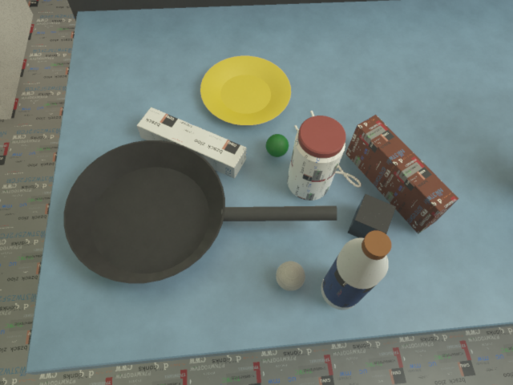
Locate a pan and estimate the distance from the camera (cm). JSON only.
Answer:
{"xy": [155, 212], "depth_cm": 67.6}

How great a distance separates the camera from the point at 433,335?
1264 mm

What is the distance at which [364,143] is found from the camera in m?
0.68

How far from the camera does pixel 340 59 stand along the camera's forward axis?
85.6 centimetres

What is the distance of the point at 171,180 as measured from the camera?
2.311ft

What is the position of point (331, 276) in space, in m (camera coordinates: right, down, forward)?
(0.100, 0.111, 0.561)

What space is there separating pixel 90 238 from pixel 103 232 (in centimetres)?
2.1

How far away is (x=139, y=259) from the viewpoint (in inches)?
25.13

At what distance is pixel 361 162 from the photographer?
718mm

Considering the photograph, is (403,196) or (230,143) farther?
(230,143)

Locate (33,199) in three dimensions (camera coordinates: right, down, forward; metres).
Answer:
(-0.756, 0.023, 1.427)

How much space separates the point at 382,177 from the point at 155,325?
417mm

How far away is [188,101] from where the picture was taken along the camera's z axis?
0.79 metres

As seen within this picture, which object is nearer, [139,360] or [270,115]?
[139,360]

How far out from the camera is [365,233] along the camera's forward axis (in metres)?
0.65

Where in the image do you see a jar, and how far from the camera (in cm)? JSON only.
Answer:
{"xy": [316, 156], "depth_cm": 58.7}

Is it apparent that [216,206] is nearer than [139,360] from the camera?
No

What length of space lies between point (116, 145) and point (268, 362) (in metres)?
0.79

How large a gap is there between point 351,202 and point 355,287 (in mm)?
214
